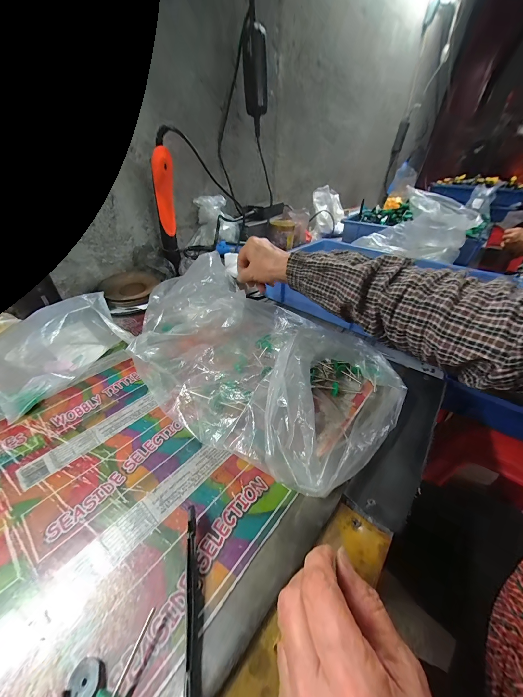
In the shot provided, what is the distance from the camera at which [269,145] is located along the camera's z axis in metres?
0.791

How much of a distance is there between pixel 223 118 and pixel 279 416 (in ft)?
2.570

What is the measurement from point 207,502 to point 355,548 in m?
0.127

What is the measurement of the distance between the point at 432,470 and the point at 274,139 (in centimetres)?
102.2

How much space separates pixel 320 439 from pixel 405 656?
157 millimetres

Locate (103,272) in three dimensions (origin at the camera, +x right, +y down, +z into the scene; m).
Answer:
(-0.341, -0.164, 0.539)

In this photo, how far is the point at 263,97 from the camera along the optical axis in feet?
1.961

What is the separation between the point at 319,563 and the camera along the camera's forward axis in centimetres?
14.4

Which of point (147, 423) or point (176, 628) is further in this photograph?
point (147, 423)

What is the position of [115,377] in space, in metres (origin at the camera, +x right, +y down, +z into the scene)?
(-0.203, 0.040, 0.347)

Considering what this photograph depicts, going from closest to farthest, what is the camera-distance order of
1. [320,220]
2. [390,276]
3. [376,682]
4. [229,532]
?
[376,682], [229,532], [390,276], [320,220]

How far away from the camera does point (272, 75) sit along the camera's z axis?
0.731m

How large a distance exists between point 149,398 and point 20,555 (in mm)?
162

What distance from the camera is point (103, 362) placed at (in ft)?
1.218

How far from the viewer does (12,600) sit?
0.172m

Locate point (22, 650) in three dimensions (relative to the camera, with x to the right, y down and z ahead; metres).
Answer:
(-0.147, 0.186, 0.154)

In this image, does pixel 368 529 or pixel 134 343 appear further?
pixel 134 343

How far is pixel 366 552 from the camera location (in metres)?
0.198

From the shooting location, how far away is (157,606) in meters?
0.170

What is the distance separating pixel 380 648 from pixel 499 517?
36.9cm

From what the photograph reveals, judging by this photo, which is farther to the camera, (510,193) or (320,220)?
(510,193)

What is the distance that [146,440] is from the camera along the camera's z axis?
27.1cm

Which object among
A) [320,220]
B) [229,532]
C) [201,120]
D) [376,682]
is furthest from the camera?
[320,220]
